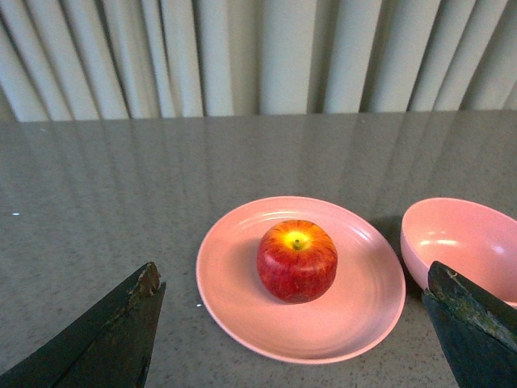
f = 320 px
I'm wondering whether the apple near 297,261 is less wide than 10 cm. (Y/N)
Y
From this vantage point, how far off is the bowl near 461,242? No need to be exact.
36 cm
distance from the apple near 297,261 to the plate near 234,299? No need to be exact.
8 cm
